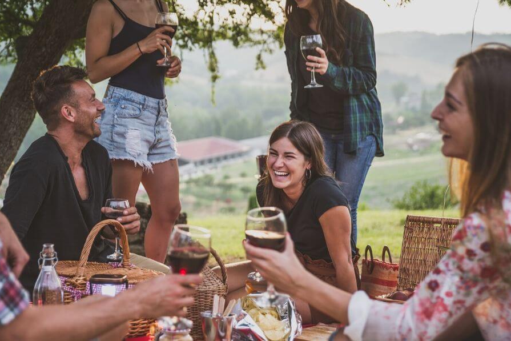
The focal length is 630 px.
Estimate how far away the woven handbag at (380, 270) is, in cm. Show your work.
Endpoints: (370, 245), (370, 297)
Physical size ≈ 32.2 cm
Apparent size = 297 - 245 = 52 px
Distance from the camera = focal length · physical size / apparent size = 630 · 32.2 / 52 = 390.1 cm
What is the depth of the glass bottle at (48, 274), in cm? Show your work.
Endpoints: (45, 243), (48, 304)
Physical size ≈ 24.2 cm
Apparent size = √((48 - 45)² + (304 - 243)²) = 61 px
Distance from the camera = focal length · physical size / apparent size = 630 · 24.2 / 61 = 249.9 cm
